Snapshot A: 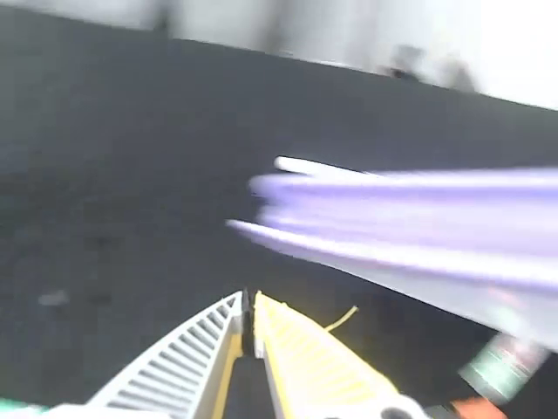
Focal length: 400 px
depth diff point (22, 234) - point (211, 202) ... -4.5 cm
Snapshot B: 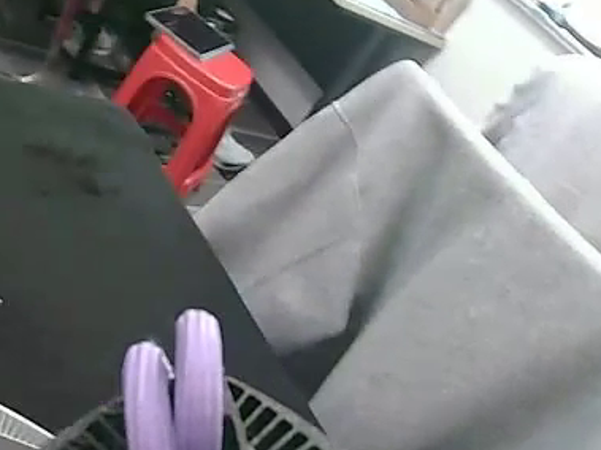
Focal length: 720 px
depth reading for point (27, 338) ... 51.4 cm
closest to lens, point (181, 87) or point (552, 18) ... point (181, 87)
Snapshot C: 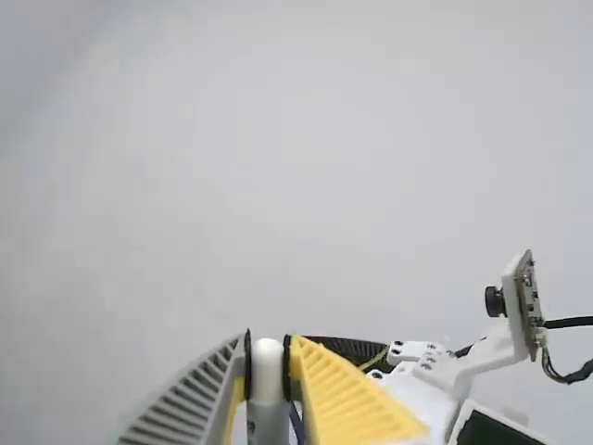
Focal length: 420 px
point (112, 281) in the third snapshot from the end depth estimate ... 24.9 cm
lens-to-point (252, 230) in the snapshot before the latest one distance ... 84.8 cm
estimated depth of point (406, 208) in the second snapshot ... 76.7 cm
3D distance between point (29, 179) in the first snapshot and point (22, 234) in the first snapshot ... 4.4 cm
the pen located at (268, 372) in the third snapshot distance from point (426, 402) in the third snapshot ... 14.6 cm
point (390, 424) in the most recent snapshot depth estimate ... 8.4 cm
